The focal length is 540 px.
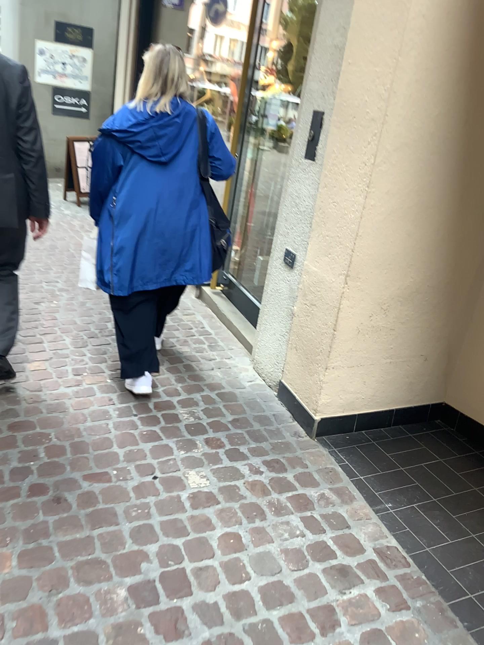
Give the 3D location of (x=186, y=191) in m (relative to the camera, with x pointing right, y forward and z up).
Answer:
(-0.25, 2.44, 0.56)

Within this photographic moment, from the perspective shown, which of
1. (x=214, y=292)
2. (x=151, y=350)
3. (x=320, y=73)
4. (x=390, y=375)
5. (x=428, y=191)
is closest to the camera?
(x=428, y=191)

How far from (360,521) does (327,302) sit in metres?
0.89

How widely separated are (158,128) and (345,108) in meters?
0.81

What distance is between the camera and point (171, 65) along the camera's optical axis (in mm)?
2311

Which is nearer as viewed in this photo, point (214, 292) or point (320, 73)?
point (320, 73)

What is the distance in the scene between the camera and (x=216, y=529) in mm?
1793

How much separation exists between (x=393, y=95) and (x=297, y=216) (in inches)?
29.7

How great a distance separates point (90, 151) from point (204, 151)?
20.5 inches

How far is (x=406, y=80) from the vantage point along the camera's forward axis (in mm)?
1878

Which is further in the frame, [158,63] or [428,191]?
[158,63]

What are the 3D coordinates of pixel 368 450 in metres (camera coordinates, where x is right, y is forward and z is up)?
(0.55, 2.33, -0.59)

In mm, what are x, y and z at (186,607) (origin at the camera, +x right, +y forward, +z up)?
(-151, 1491, -810)

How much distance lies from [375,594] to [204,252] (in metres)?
1.61

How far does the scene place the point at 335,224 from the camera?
89.5 inches

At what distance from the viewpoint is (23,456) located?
80.8 inches

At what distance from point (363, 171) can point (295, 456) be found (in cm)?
118

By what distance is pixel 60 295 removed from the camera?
3.74 meters

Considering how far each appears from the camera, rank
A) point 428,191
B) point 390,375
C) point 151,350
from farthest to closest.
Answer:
point 151,350 → point 390,375 → point 428,191

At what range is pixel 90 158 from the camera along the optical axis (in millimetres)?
2455

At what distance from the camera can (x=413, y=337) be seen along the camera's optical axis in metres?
2.39

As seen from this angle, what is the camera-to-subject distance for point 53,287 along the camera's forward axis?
3.86 meters

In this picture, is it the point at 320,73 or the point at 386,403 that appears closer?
the point at 320,73
